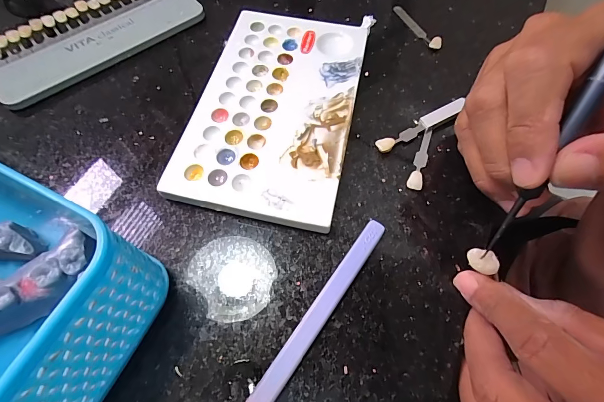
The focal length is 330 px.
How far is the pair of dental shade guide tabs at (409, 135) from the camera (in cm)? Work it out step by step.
Endpoints: (376, 147), (465, 100)
Physical span ≈ 6.1 cm
Span in the image = √((465 − 376)² + (147 − 100)²) = 101 px
Depth = focal length × physical span / span in the image = 330 × 6.1 / 101 = 19.9 cm
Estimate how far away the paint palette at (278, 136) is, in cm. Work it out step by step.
Endpoints: (284, 16), (241, 216)
Physical span ≈ 12.9 cm
Span in the image = √((284 − 241)² + (216 − 16)²) = 205 px
Depth = focal length × physical span / span in the image = 330 × 12.9 / 205 = 20.8 cm
